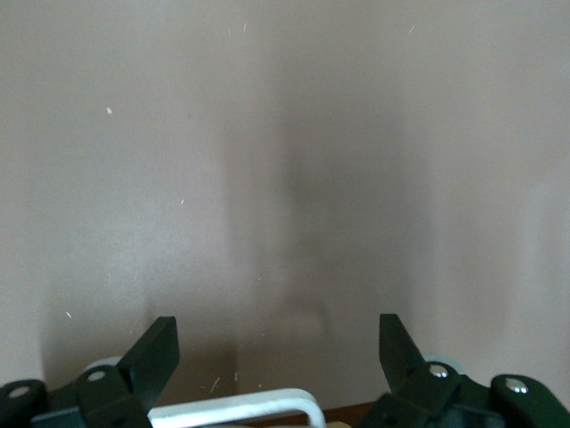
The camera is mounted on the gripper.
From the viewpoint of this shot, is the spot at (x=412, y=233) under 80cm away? yes
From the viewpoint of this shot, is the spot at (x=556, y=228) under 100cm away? yes
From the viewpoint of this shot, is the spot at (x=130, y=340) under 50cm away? yes
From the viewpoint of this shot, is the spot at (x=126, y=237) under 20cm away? no
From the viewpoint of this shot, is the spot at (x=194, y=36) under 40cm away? yes
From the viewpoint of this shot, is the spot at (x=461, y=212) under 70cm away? yes
